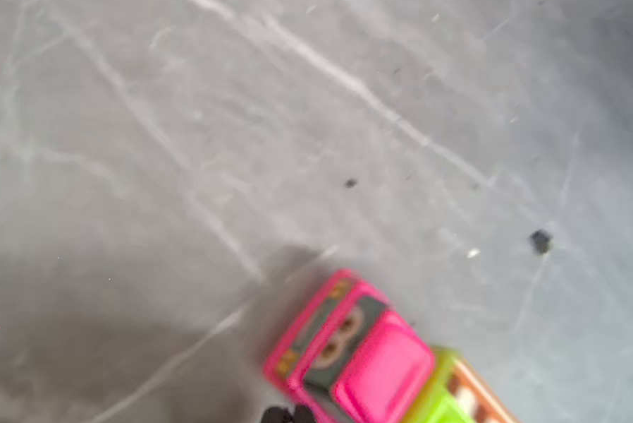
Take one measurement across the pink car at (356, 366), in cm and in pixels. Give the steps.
True size ≈ 3.0 cm
Edge pixels: (300, 315), (406, 411)
Size in pixels = √((406 - 300)² + (411 - 315)²) = 143 px
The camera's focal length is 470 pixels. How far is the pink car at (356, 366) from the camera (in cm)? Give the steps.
Distance = focal length · true size / size in pixels = 470 · 3.0 / 143 = 9.9 cm
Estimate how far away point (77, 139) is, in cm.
10.7
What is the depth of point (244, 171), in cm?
12.0
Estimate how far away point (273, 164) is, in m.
0.123
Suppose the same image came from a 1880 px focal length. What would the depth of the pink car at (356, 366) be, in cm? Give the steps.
Distance = focal length · true size / size in pixels = 1880 · 3.0 / 143 = 39.4 cm
